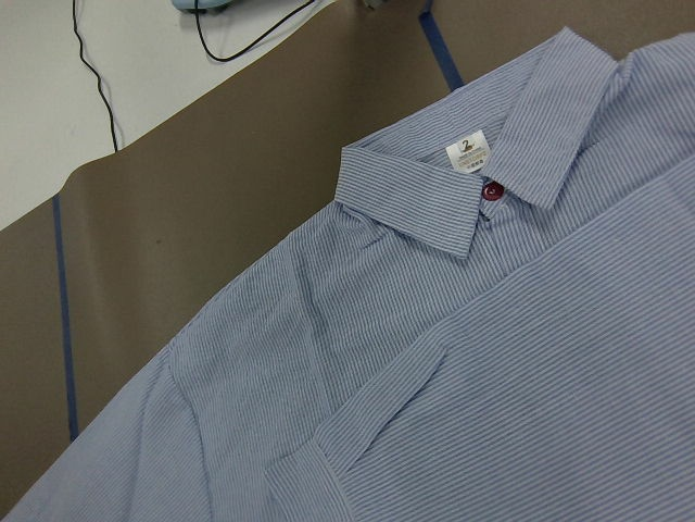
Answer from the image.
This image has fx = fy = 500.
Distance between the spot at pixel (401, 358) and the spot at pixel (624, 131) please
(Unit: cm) 19.0
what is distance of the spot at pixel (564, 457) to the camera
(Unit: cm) 26.4
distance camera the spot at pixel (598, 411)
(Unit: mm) 262
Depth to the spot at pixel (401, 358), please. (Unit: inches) 12.4
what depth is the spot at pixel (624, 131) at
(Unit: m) 0.294
